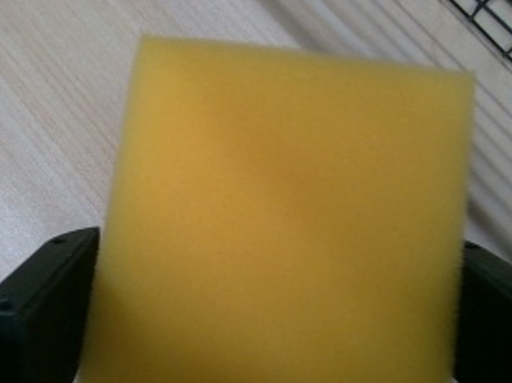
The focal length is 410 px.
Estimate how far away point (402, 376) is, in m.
0.071
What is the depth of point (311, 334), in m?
0.071
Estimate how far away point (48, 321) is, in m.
0.067
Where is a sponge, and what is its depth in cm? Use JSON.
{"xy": [289, 209], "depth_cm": 7.2}
